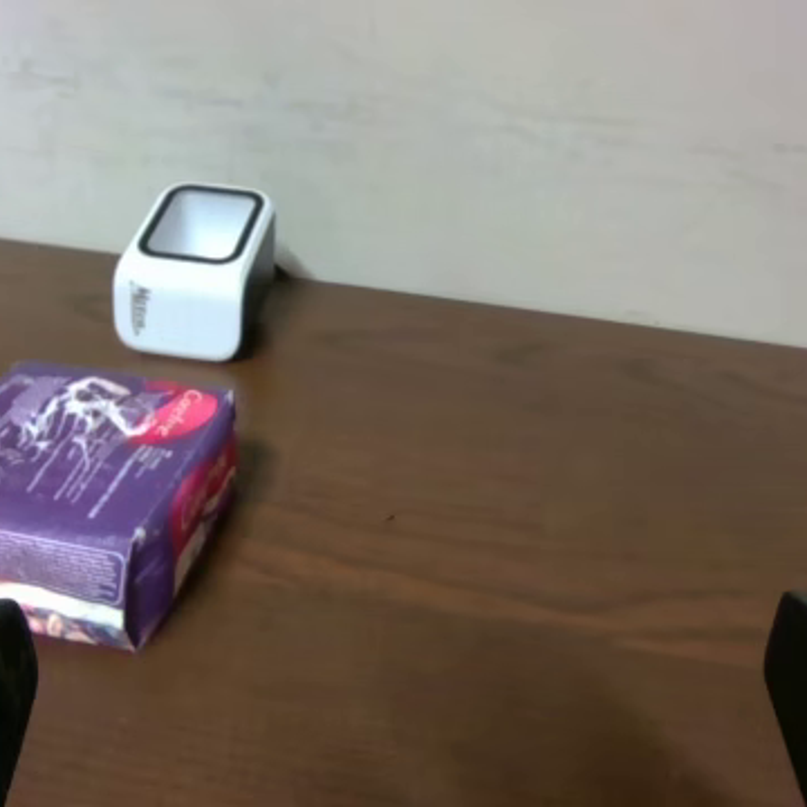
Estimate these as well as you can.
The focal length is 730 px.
### Which way to the scanner near (196, 267) from the tool tip, left or right?
Left

### gripper has to go right for the purple pack near (39, 505)? Reply YES or NO.
NO

### fingertips to the scanner near (196, 267), forward component along the tool axis only?
38.0 centimetres

### how far till the fingertips are even with the purple pack near (39, 505)
15.5 centimetres

